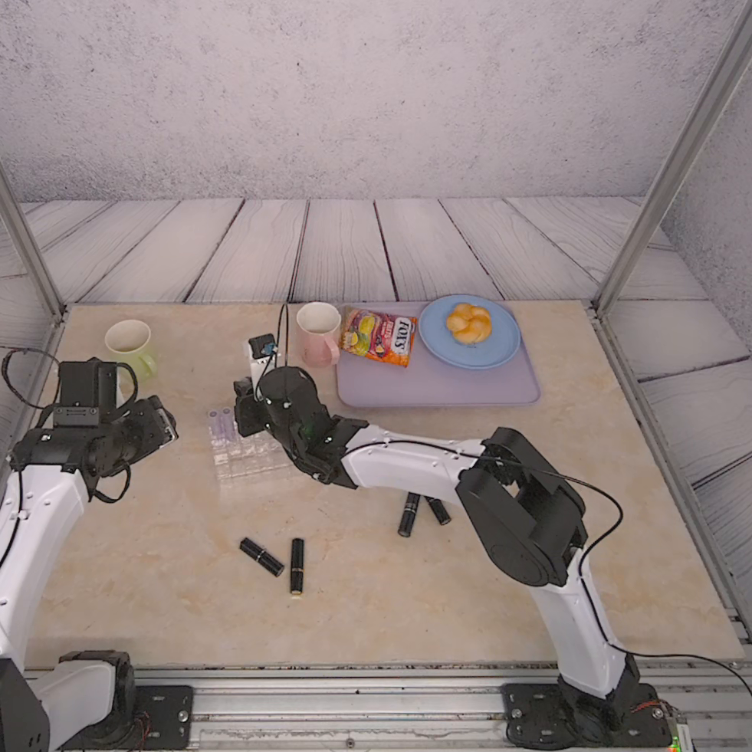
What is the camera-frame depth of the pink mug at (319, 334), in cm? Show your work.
Edges: (319, 301), (319, 368)
Real span ≈ 12.5 cm
Span in pixels = 368 − 301 = 67 px
Focal length ≈ 580 px
Depth = focal length × real span ÷ span in pixels = 580 × 12.5 ÷ 67 = 108.2 cm
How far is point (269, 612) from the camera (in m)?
0.839
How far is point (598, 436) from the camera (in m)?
1.026
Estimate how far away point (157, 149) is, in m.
1.005
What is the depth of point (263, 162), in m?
1.020
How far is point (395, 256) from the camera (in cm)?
117.4
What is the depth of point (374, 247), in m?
1.159
